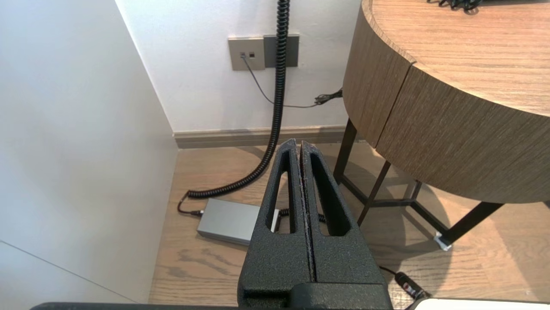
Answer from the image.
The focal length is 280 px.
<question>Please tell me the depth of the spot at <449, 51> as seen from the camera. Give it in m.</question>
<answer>0.320 metres from the camera.</answer>
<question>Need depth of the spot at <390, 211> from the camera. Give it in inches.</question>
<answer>It's 32.4 inches away.</answer>
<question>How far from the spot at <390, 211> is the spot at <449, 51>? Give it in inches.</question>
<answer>They're about 23.3 inches apart.</answer>
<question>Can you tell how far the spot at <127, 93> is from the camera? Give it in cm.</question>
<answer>Roughly 61.3 centimetres from the viewpoint.</answer>
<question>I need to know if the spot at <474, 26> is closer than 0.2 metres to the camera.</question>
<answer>nope</answer>
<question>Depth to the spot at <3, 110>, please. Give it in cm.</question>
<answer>About 31.9 centimetres.</answer>
